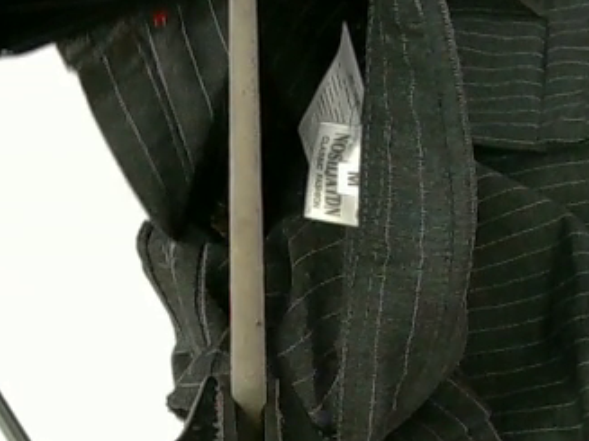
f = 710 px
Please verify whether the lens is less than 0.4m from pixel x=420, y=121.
yes
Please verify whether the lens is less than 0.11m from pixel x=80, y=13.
no
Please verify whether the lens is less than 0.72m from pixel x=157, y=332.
yes
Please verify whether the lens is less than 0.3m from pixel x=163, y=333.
no
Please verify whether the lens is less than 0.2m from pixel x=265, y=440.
yes
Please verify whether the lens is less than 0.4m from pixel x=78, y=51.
yes
